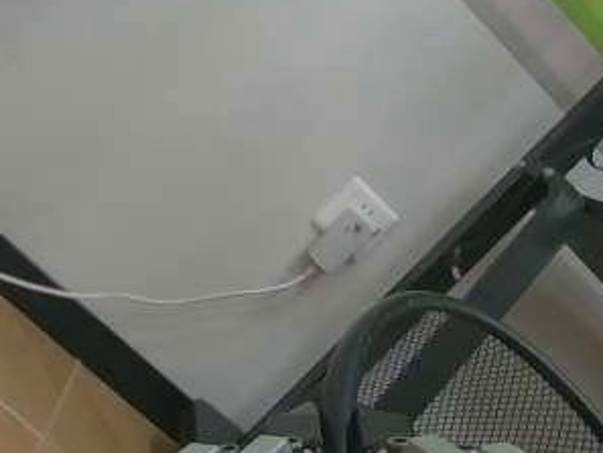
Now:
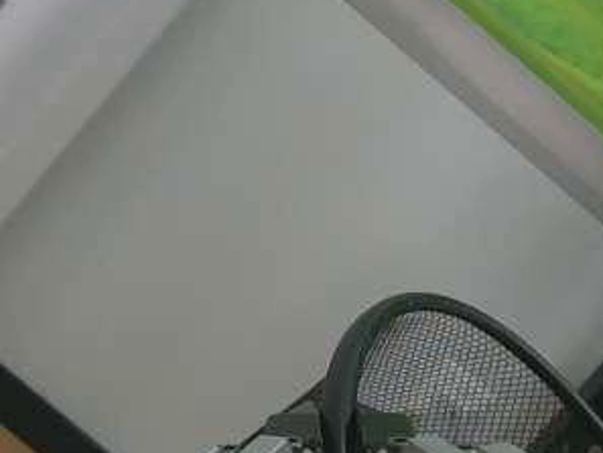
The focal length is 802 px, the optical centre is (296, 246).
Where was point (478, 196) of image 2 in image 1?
[396, 17]
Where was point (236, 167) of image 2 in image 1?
out of view
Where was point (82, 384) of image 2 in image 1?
out of view
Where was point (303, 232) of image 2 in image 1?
[223, 40]
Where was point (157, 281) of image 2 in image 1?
[73, 79]
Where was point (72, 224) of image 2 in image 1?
out of view
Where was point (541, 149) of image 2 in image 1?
out of view
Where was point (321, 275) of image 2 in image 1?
[238, 85]
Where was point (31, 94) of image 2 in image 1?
out of view
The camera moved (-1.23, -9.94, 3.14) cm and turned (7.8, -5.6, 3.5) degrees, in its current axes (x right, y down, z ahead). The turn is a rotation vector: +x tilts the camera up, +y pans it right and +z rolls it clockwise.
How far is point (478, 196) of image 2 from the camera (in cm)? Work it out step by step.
Match in image 1: (396, 17)
Lens distortion: small
Corrected for the turn = (396, 17) rotated by (-7.8, 5.6, -3.5) degrees = (462, 121)
Shift in y = 121 - 196 = -75 px
Pixels from centre = 121 - 246 = -125 px
Depth = (focal length * move down - pixels from centre * move ahead) / shift = (802 * (-9.94) - (-125) * 3.14) / (-75) = (-7971.88 - (-392.5)) / (-75) = -7579.38 / (-75) = 101.1 cm
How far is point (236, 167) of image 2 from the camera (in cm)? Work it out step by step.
Match in image 1: out of view, so can't triangulate
Estimated depth ≈ 99.6 cm
